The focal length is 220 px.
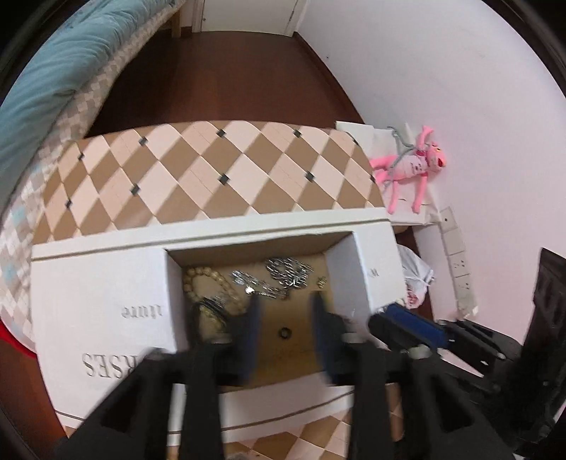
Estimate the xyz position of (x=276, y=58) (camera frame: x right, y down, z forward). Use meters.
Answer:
(-0.060, -1.303, 1.152)

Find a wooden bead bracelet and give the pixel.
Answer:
(204, 279)

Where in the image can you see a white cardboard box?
(99, 294)

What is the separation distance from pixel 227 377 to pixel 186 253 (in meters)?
0.125

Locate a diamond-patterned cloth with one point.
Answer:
[212,169]

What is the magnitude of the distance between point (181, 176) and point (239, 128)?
11.7cm

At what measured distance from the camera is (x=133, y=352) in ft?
0.561

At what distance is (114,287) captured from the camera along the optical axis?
0.609 ft

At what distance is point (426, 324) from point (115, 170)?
0.385 m

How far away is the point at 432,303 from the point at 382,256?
0.705 metres

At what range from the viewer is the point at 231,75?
3.177 ft

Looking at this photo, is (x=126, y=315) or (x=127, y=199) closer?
(x=126, y=315)

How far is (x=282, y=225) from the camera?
0.265 meters

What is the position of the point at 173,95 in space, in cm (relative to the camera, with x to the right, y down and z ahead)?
(-57.4, -74.3, 82.3)

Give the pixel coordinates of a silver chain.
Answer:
(288, 270)

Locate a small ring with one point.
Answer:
(284, 333)

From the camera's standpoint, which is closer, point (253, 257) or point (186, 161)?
point (253, 257)

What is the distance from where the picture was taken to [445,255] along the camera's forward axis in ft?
2.211

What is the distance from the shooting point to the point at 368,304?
0.189 m

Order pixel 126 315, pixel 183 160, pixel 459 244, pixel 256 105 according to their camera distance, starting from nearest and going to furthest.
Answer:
pixel 126 315, pixel 183 160, pixel 459 244, pixel 256 105

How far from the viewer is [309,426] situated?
0.194 m

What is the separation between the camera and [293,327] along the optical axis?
0.230 m
